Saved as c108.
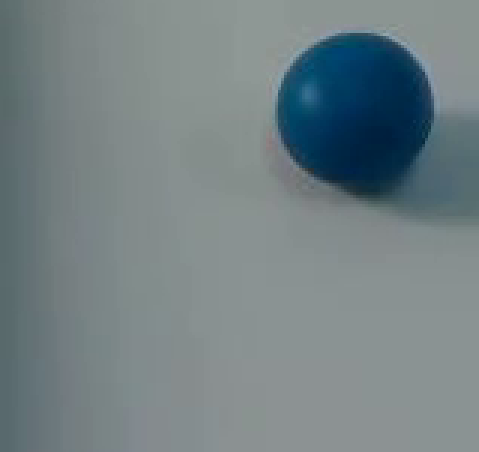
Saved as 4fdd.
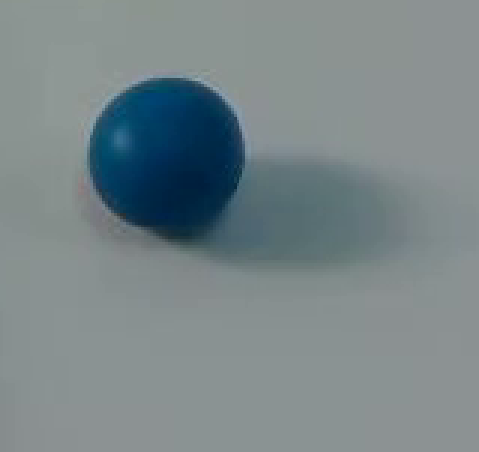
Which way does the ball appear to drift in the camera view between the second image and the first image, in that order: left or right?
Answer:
right
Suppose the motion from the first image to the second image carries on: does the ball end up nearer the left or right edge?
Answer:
left
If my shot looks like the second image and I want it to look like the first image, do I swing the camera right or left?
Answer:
left
